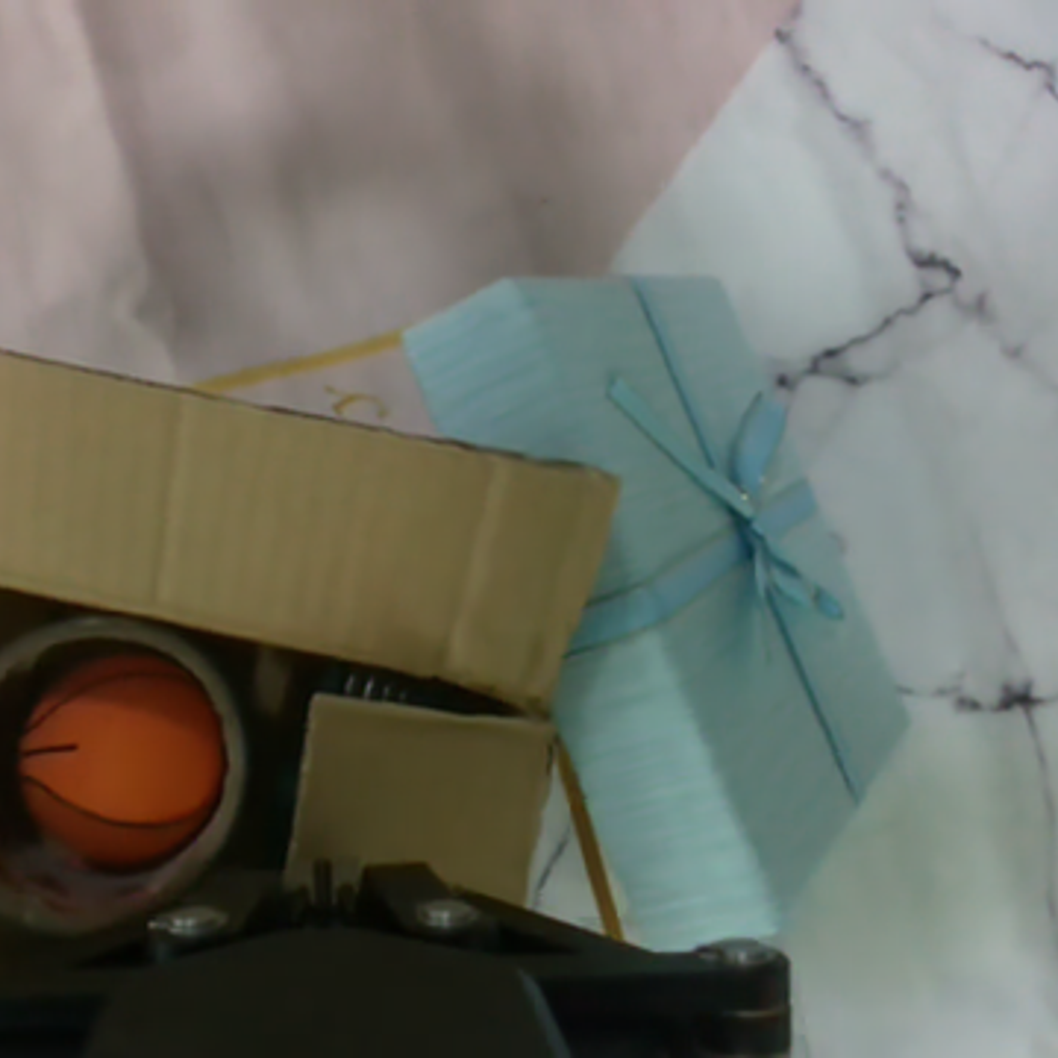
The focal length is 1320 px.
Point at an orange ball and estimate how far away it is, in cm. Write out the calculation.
Pixel: (121, 739)
Edges: (121, 656), (121, 868)
Span in pixels = 868 - 656 = 212 px
Actual span ~ 6.0 cm
Depth = focal length * actual span / span in pixels = 1320 * 6.0 / 212 = 37.4 cm
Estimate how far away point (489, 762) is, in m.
0.28
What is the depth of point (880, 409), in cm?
42.7
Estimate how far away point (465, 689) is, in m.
0.29
